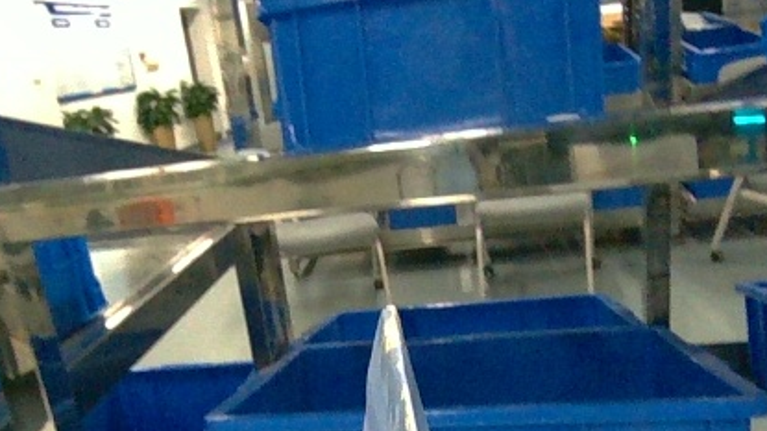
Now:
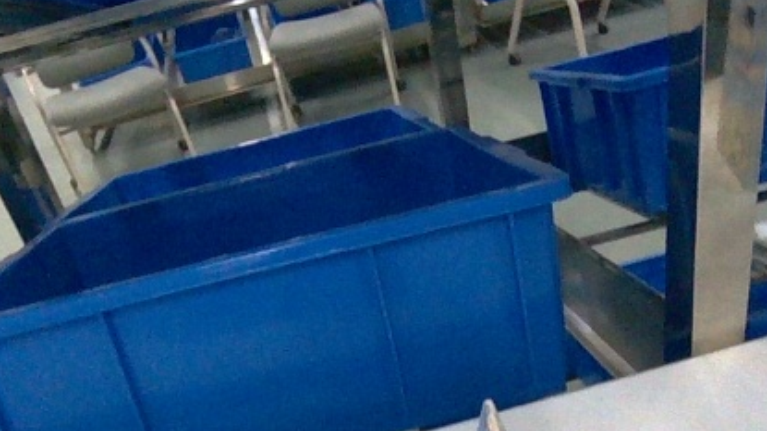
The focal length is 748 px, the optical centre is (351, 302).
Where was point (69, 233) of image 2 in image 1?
[312, 357]
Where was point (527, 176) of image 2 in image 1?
[729, 390]
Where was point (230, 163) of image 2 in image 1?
[443, 319]
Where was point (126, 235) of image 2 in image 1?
[355, 367]
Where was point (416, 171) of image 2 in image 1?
[619, 361]
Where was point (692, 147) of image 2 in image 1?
out of view
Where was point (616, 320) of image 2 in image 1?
out of view
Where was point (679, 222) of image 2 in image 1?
out of view
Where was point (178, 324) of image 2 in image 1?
out of view
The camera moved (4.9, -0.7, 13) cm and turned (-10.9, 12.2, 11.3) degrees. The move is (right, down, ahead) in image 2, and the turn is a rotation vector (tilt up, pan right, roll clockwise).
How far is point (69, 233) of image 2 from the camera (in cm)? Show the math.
In image 1: (312, 357)
Lens distortion: small
Without the rotation = (312, 357) rotated by (10.9, -12.2, -11.3) degrees = (146, 237)
Shift in x = 146 - 69 = 77 px
Pixels from centre = 146 - 351 = -205 px
Depth = (focal length × move right - pixels from centre × move ahead) / shift = (748 × 4.9 - (-205) × 13) / 77 = (3665.2 - (-2665)) / 77 = 6330.2 / 77 = 82.2 cm
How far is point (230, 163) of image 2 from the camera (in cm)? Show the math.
In image 1: (443, 319)
Lens distortion: small
Without the rotation = (443, 319) rotated by (10.9, -12.2, -11.3) degrees = (271, 173)
Shift in x = 271 - 230 = 41 px
Pixels from centre = 271 - 351 = -80 px
Depth = (focal length × move right - pixels from centre × move ahead) / shift = (748 × 4.9 - (-80) × 13) / 41 = (3665.2 - (-1040)) / 41 = 4705.2 / 41 = 114.8 cm
